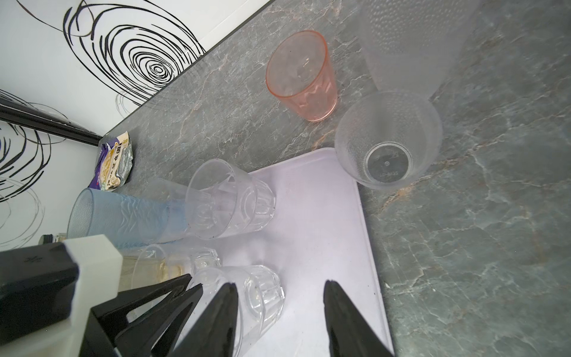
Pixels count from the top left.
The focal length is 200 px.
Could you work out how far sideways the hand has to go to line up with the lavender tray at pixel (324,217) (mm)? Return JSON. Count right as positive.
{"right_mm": 52}
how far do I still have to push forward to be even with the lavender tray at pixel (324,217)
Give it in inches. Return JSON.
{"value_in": 5.3}
